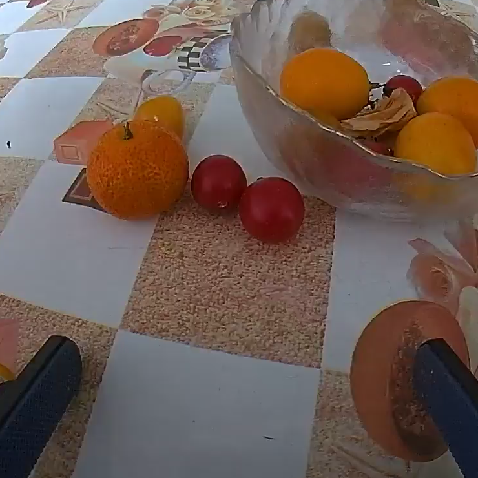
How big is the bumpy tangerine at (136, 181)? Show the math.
Physical span ≈ 3.4 cm
Opposite edges: (136, 120), (136, 219)
Span in pixels = 219 - 120 = 99 px
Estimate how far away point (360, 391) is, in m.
0.106
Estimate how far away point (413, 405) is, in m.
0.102
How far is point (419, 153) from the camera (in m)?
0.121
